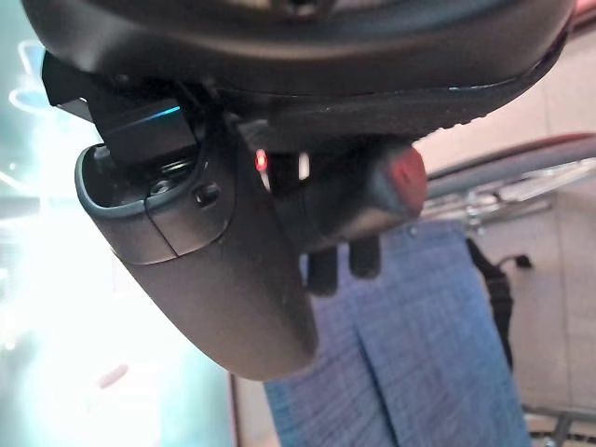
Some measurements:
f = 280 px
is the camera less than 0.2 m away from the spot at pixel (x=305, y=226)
Yes.

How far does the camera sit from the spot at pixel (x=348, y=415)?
0.23 m.

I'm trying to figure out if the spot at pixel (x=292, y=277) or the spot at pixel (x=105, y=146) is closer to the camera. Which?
The spot at pixel (x=105, y=146).

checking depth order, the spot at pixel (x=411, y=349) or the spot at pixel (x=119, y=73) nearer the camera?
The spot at pixel (x=119, y=73).

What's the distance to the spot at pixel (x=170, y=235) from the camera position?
0.06 m.

